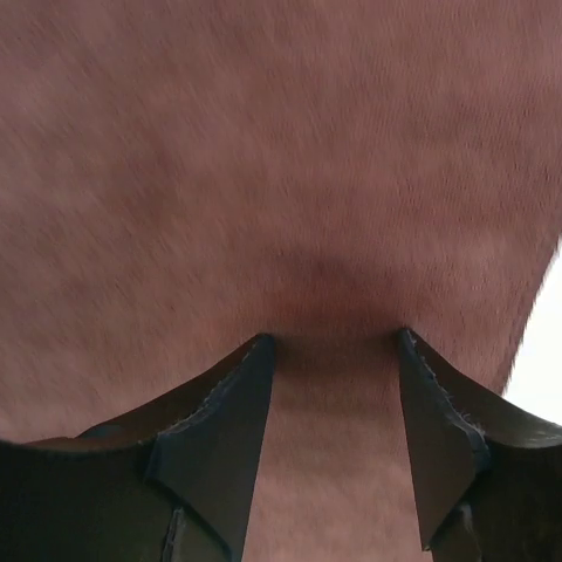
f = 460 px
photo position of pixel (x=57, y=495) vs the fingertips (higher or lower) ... lower
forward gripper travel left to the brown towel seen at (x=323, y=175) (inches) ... 1.2
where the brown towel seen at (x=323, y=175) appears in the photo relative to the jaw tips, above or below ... above
